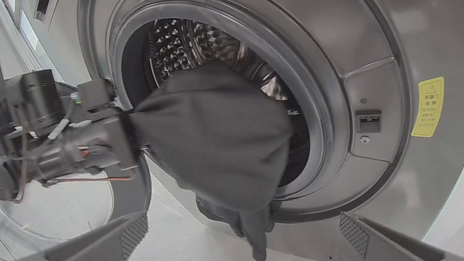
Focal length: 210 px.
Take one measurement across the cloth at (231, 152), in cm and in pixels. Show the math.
Actual span ≈ 11.7 cm
Opposite edges: (192, 190), (282, 105)
Span in pixels = √((282 - 192)² + (190 - 105)²) = 124 px
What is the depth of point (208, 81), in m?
0.20
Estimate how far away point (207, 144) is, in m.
0.18
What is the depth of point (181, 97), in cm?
18.0
